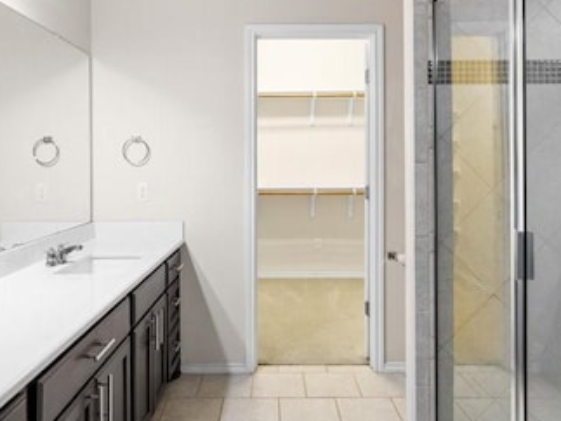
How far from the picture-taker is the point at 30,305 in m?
1.87

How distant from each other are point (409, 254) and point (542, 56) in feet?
3.69

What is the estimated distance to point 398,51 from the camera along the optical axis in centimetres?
337

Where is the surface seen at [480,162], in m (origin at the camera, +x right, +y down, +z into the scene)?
(0.65, -0.16, 1.86)

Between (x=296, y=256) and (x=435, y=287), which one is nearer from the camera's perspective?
(x=435, y=287)

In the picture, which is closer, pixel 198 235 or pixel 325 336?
pixel 198 235

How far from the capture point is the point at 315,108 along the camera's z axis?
585 cm

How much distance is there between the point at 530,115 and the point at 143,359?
186 centimetres

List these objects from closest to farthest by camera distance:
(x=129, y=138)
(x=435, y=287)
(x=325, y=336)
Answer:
(x=435, y=287) < (x=129, y=138) < (x=325, y=336)

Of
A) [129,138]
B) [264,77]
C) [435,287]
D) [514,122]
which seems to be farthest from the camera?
[264,77]

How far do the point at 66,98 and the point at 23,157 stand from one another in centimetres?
56

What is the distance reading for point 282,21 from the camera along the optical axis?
3341 mm

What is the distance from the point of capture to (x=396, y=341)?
3.48 meters

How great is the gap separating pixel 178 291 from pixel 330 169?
298 centimetres

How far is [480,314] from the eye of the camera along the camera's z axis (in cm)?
192

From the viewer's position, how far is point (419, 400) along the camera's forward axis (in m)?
2.38

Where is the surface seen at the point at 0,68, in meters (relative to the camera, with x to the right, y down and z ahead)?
(-1.20, -0.61, 2.36)

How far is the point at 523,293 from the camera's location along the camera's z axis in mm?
1602

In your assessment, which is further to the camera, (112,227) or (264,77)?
(264,77)

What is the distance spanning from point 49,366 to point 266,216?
4.66m

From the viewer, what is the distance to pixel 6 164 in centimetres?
244

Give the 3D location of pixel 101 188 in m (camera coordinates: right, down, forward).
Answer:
(-1.08, -0.14, 3.39)

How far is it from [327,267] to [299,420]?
327cm
